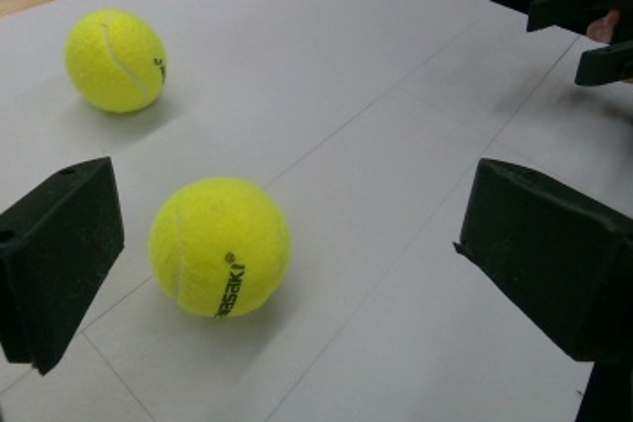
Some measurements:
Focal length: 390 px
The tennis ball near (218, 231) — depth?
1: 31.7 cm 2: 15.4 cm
2
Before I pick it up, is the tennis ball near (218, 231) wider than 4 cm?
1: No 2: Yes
2
